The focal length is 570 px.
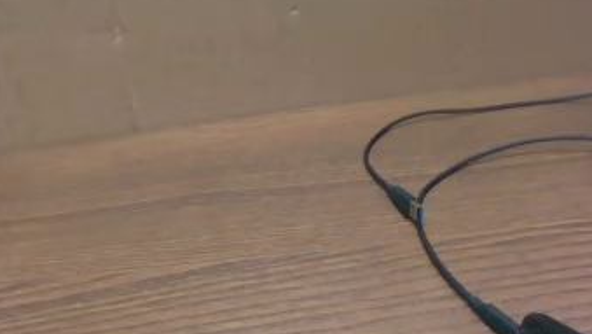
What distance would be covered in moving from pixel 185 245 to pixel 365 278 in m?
0.142

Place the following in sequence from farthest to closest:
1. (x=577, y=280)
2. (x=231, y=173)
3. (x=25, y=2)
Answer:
1. (x=25, y=2)
2. (x=231, y=173)
3. (x=577, y=280)

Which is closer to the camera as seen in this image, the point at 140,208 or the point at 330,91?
the point at 140,208

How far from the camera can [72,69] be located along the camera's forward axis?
1.984 ft

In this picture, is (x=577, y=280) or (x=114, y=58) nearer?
(x=577, y=280)

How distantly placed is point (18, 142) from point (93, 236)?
25.5 centimetres

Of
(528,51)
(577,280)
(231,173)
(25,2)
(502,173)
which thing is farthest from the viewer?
(528,51)

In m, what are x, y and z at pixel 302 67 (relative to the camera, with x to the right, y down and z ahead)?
(0.006, -0.108, 0.614)

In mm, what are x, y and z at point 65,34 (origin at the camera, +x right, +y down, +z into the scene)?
(-250, -144, 585)

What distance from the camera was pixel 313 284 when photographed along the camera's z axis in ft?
1.256

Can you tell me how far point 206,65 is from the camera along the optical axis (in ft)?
1.997

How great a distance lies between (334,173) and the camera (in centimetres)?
50.5

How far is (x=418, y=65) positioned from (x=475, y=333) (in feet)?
1.148

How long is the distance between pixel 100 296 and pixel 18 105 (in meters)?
0.332

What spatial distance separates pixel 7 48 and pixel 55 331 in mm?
361

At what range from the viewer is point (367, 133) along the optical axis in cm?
56.0

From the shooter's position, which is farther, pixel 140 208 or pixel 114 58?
pixel 114 58

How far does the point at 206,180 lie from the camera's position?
521 millimetres

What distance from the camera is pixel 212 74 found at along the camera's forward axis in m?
0.613

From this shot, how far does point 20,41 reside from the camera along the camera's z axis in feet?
1.927

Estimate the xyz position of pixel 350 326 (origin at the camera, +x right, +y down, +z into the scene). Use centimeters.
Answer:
(3.1, 9.4, 34.7)

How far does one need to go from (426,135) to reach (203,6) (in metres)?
0.261

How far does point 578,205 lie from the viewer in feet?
1.388
